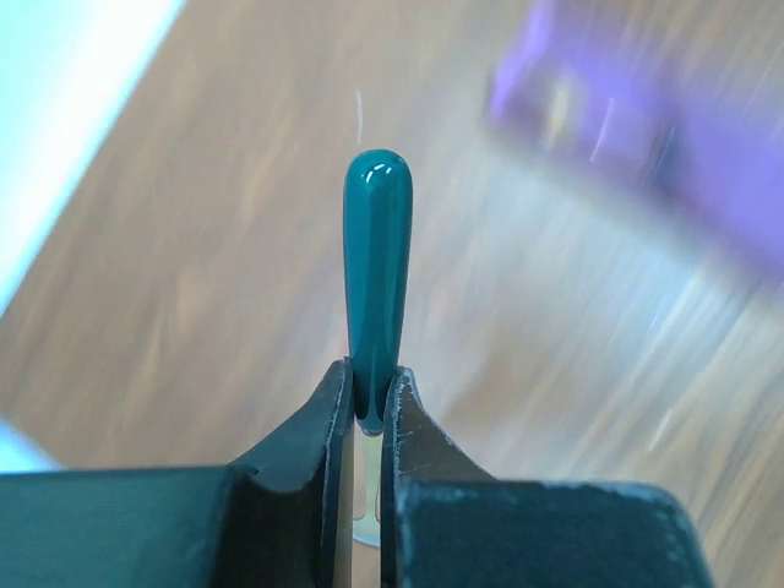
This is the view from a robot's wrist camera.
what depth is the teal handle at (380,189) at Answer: Around 98 mm.
